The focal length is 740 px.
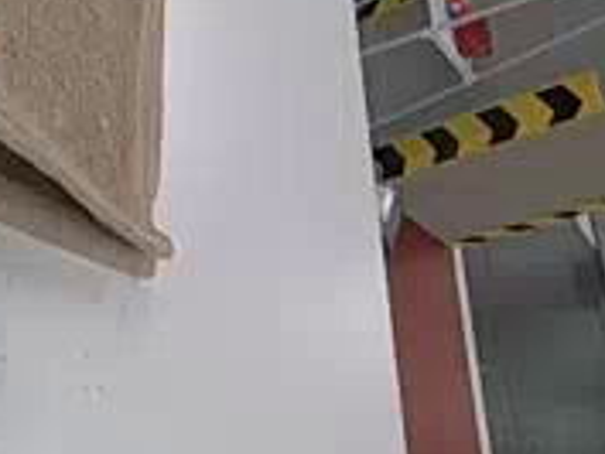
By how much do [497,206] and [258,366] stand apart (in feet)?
8.427

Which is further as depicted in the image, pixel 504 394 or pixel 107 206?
pixel 504 394

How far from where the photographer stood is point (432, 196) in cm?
273.7

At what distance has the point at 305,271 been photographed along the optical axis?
0.447 metres

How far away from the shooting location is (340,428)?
429 mm

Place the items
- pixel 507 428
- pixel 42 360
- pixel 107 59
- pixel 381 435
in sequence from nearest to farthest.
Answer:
1. pixel 42 360
2. pixel 107 59
3. pixel 381 435
4. pixel 507 428

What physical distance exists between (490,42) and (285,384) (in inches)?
81.55

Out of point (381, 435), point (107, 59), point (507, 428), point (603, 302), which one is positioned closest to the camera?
point (107, 59)

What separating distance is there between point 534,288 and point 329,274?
419.7 cm

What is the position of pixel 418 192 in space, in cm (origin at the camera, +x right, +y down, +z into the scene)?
(41.2, -12.4, 271.5)

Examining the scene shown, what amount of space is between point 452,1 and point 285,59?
1925 mm

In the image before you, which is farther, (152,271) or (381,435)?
(381,435)

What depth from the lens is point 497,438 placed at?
125.08 inches

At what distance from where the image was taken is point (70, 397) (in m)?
0.272

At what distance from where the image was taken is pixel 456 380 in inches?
117.98

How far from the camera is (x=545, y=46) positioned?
224.4 cm

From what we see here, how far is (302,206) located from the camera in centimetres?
46.6

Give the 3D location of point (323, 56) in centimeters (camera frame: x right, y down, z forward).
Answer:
(1.4, -12.8, 55.5)

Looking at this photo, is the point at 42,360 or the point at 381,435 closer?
the point at 42,360

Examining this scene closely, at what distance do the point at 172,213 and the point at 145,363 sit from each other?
7.9cm

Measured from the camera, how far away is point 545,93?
7.424 feet

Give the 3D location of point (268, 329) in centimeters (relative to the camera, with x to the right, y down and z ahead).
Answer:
(-1.9, 5.5, 39.8)

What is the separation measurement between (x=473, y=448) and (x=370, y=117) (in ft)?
4.445
